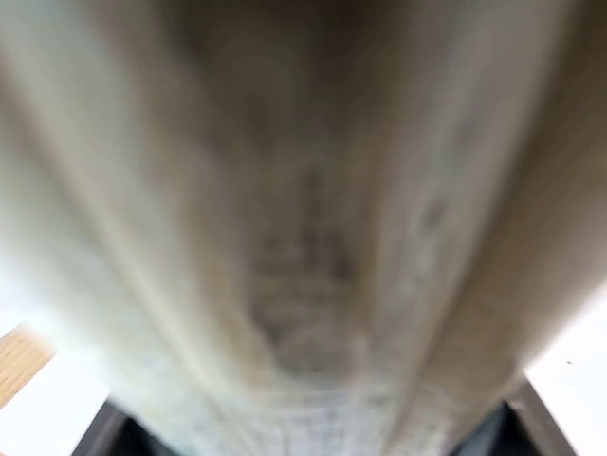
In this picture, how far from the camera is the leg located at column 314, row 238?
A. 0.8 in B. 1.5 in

B

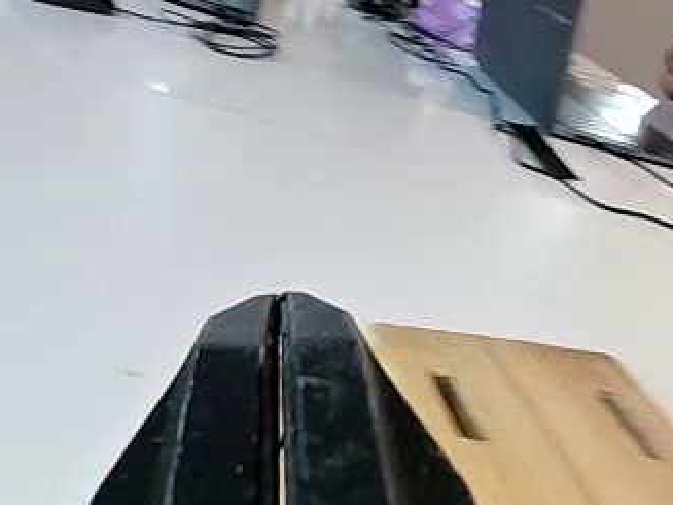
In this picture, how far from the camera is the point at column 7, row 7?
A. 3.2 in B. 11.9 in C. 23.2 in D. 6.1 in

C

